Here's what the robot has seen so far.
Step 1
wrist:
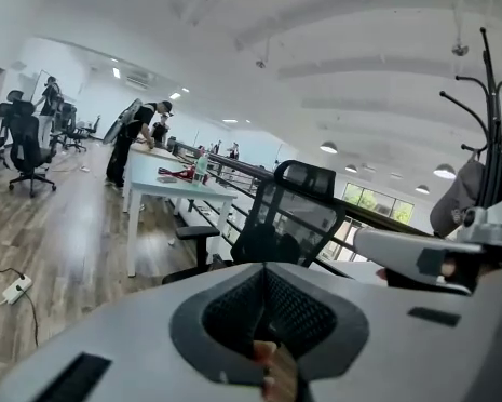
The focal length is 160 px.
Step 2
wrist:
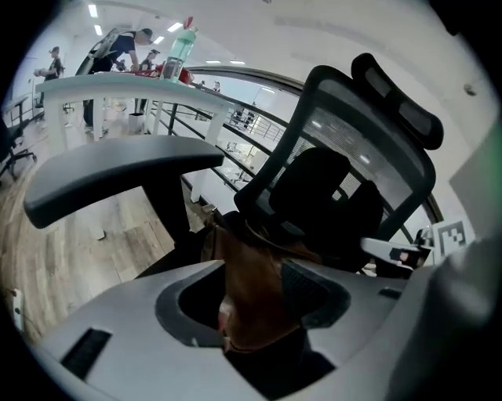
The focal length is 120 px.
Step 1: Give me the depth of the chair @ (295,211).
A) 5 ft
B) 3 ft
B
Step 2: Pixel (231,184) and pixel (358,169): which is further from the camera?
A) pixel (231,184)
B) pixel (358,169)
A
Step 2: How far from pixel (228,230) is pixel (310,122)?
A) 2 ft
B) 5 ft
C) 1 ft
C
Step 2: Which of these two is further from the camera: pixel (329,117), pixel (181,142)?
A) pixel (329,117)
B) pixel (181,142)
A
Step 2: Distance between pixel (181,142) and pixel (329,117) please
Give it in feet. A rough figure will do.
1 ft
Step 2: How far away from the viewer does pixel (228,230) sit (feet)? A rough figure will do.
1 ft
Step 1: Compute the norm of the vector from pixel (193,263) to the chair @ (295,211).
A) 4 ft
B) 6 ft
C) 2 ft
A
